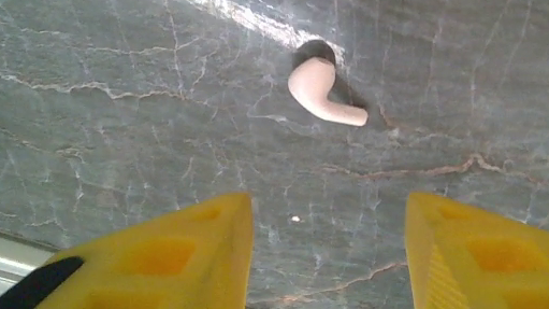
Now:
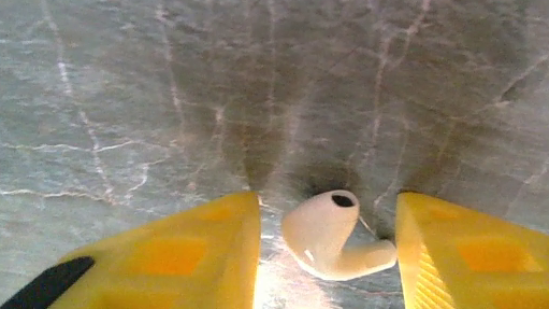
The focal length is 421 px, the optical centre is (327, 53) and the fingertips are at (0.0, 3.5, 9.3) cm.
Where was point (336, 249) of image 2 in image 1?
[323, 95]
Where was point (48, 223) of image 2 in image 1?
[138, 125]
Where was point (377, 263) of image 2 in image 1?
[353, 114]
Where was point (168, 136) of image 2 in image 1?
[219, 30]
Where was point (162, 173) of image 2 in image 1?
[214, 64]
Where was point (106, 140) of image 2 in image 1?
[183, 39]
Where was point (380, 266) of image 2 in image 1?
[356, 119]
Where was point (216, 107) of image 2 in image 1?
[246, 3]
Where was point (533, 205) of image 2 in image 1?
[444, 62]
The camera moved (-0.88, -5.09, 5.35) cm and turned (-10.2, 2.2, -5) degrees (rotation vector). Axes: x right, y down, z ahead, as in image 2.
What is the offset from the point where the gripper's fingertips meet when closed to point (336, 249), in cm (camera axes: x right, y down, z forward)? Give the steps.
Same point in image 1: (323, 95)
Lens distortion: small
With the camera's turn undone = (323, 95) rotated by (10.2, -2.2, 5) degrees = (306, 19)
Shift in y = 19 - 249 = -230 px
Pixels from centre = 19 - 53 = -34 px
Depth = (focal length * move down - pixels from centre * move ahead) / shift = (421 * (-5.09) - (-34) * 5.35) / (-230) = (-2142.89 - (-181.9)) / (-230) = -1960.99 / (-230) = 8.5 cm
Right of the camera = (x - centre x) * depth / focal length = (336 - 327) * 8.5 / 421 = 0.2 cm
Down from the camera = (y - centre y) * depth / focal length = (249 - 53) * 8.5 / 421 = 4.0 cm
From the fingertips = (right, down, depth) - fingertips = (0.2, 4.0, 8.5) - (0.0, 3.5, 9.3) = (0.2, 0.5, -0.8) cm
Between the fingers? yes
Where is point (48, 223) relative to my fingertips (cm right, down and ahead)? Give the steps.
Same point in image 1: (138, 125)
Lens distortion: small
With the camera's turn undone = (138, 125) rotated by (10.2, -2.2, 5) degrees = (118, 33)
Shift in y = 33 - 223 = -190 px
Pixels from centre = 33 - 53 = -20 px
Depth = (focal length * move down - pixels from centre * move ahead) / shift = (421 * (-5.09) - (-20) * 5.35) / (-190) = (-2142.89 - (-107)) / (-190) = -2035.89 / (-190) = 10.7 cm
Right of the camera = (x - centre x) * depth / focal length = (48 - 327) * 10.7 / 421 = -7.1 cm
Down from the camera = (y - centre y) * depth / focal length = (223 - 53) * 10.7 / 421 = 4.3 cm
From the fingertips = (right, down, depth) - fingertips = (-7.1, 4.3, 10.7) - (0.0, 3.5, 9.3) = (-7.1, 0.8, 1.4) cm
Between the fingers? no
